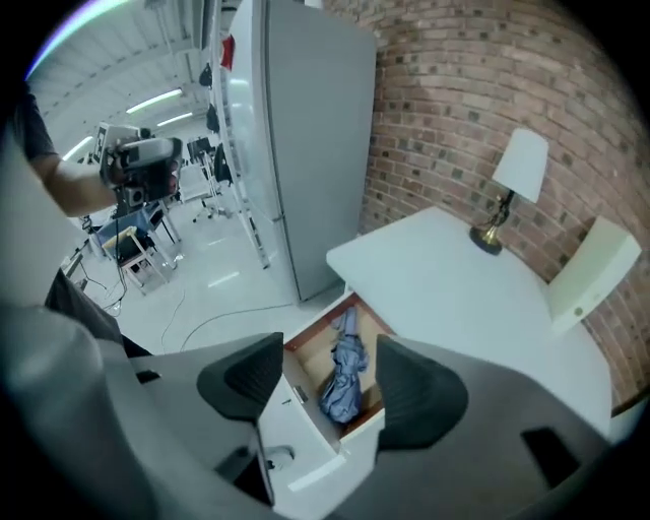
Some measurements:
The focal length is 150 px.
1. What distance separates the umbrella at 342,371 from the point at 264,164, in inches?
Approx. 27.4 inches
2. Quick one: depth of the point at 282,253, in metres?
Approx. 0.732 metres
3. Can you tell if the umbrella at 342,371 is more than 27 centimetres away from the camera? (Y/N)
Y
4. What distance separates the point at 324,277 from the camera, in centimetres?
Approx. 107.3 centimetres
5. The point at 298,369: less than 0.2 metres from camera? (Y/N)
N
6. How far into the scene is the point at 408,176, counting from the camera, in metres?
Approx. 0.633 metres
